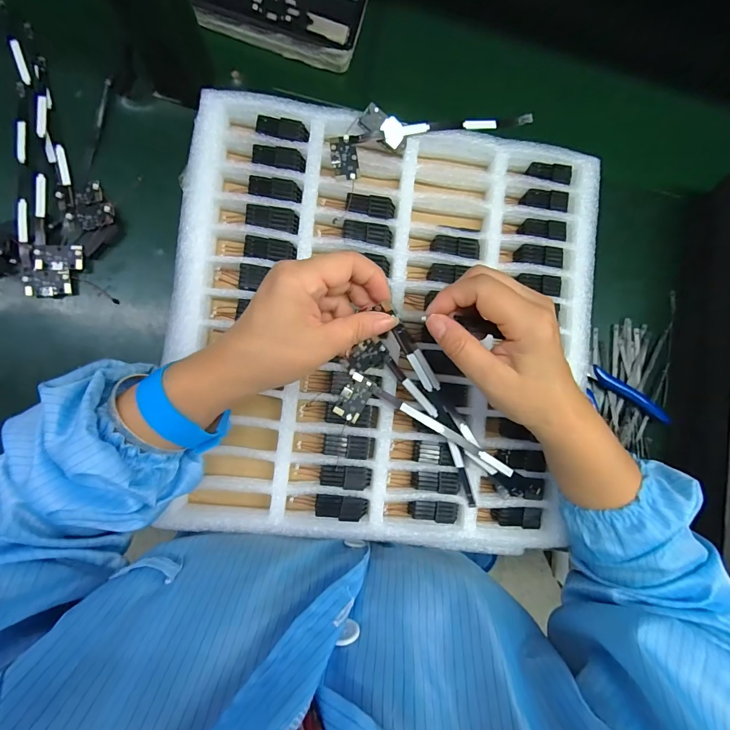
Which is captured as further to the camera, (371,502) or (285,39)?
(285,39)

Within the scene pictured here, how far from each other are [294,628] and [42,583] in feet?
0.46

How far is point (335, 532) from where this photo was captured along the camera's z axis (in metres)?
0.29

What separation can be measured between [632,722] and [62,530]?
343mm

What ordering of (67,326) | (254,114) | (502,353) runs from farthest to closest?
(67,326)
(254,114)
(502,353)

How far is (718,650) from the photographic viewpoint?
20.6 centimetres

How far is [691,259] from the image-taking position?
381 mm

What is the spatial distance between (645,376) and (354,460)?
323 millimetres

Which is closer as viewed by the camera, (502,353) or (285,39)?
(502,353)

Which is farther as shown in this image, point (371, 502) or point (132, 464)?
point (371, 502)

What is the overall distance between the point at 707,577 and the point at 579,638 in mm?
92

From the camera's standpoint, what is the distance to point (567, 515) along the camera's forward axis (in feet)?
0.93

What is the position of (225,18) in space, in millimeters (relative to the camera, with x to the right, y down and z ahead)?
(-128, -318, 339)

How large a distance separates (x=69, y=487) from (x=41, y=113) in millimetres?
348

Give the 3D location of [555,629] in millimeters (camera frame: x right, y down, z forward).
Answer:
(147, 204, 285)

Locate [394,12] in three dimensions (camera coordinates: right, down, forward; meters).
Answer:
(0.037, -0.436, 0.457)

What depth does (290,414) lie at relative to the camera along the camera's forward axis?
0.29 m

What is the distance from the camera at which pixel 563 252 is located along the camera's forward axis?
1.068 ft

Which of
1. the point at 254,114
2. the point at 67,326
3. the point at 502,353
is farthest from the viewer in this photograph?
the point at 67,326

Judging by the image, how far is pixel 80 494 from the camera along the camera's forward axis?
21.2 centimetres

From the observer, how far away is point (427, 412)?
0.29 m

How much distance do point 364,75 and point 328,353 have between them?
1.525ft

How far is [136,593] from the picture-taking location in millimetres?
212
